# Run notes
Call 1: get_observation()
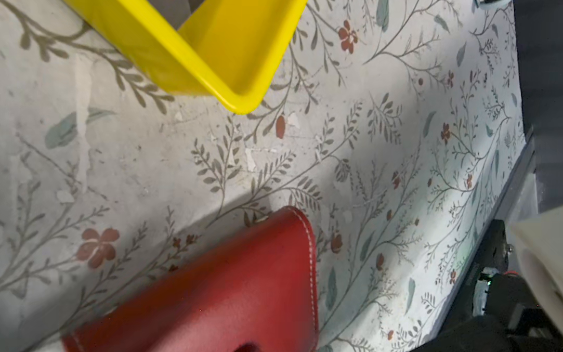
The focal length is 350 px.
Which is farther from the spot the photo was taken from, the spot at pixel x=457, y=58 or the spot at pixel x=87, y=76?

the spot at pixel x=457, y=58

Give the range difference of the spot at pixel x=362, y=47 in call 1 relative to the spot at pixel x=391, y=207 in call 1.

-3.6 centimetres

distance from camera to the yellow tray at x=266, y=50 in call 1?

11.5 centimetres

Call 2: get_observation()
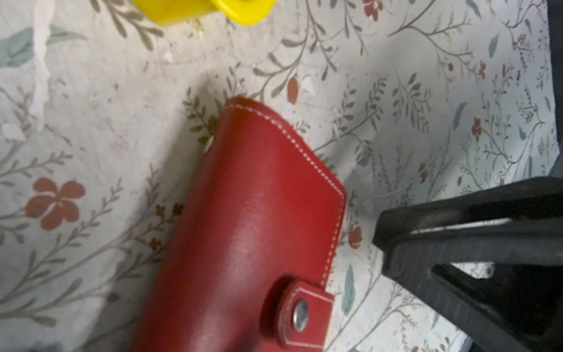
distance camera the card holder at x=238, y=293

10.1 centimetres

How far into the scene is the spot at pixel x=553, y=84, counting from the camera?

53.3 centimetres

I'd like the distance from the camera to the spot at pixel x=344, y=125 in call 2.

18.0 centimetres

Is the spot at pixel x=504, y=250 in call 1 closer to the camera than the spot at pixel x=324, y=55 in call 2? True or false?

false

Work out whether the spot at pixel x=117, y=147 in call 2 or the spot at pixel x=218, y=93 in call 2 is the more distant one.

the spot at pixel x=218, y=93 in call 2

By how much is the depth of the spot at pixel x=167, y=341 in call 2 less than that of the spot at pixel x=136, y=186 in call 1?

3.2 centimetres

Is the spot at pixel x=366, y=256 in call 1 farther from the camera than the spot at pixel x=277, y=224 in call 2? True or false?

true

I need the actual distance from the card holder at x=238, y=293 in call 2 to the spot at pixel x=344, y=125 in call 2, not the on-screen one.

10.5 centimetres

